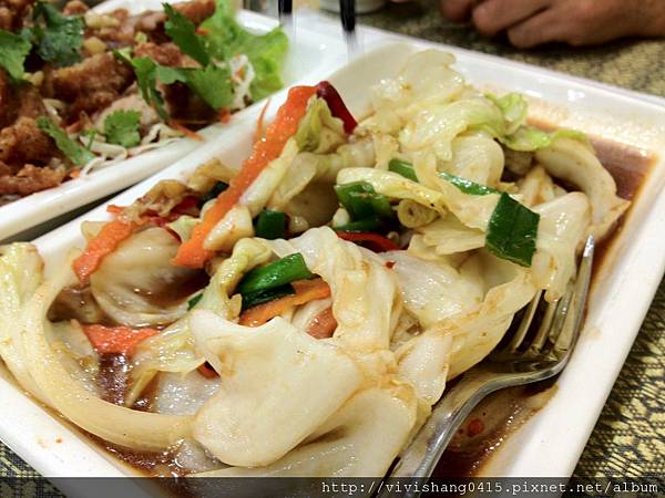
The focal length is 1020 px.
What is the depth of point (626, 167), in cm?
48.8
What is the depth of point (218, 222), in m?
0.41
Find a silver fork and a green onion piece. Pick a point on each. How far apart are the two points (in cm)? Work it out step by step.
Silver fork: pixel (503, 371), depth ≈ 37.2 cm
Green onion piece: pixel (275, 275), depth ≈ 38.4 cm
Difference across the image ≈ 9.1 cm
Depth difference = 38.4 - 37.2 = 1.2 cm
Straight-line distance = √(difference across the image² + depth difference²) = √(9.1² + 1.2²) = 9.2 cm
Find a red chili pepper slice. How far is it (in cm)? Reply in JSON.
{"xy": [369, 240], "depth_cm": 41.2}
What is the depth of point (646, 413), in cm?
38.8
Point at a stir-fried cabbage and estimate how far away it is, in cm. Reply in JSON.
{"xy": [142, 281], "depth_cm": 41.0}
